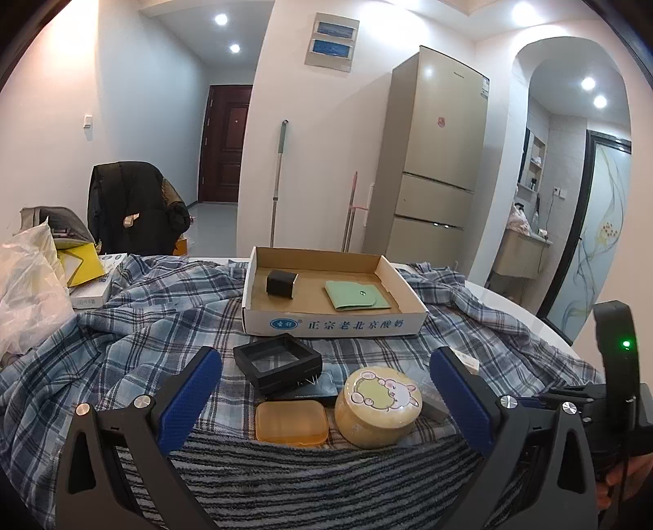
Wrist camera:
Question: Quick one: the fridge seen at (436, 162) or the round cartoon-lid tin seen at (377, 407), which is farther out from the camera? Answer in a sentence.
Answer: In terms of distance to the camera, between the round cartoon-lid tin seen at (377, 407) and the fridge seen at (436, 162) the larger belongs to the fridge.

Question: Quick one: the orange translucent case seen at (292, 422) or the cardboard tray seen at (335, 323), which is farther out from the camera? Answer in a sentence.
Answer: In terms of distance to the camera, between the cardboard tray seen at (335, 323) and the orange translucent case seen at (292, 422) the larger belongs to the cardboard tray.

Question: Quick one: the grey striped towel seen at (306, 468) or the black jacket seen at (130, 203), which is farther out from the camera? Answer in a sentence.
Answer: In terms of distance to the camera, between the black jacket seen at (130, 203) and the grey striped towel seen at (306, 468) the larger belongs to the black jacket.

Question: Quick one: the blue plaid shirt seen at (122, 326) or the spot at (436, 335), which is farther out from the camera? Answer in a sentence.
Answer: In terms of distance to the camera, between the spot at (436, 335) and the blue plaid shirt seen at (122, 326) the larger belongs to the spot at (436, 335).

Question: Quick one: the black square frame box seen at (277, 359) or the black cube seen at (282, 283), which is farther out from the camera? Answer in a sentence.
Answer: In terms of distance to the camera, between the black cube seen at (282, 283) and the black square frame box seen at (277, 359) the larger belongs to the black cube.

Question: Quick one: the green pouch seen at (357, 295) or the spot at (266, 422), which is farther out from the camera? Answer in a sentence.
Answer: In terms of distance to the camera, between the spot at (266, 422) and the green pouch seen at (357, 295) the larger belongs to the green pouch seen at (357, 295).

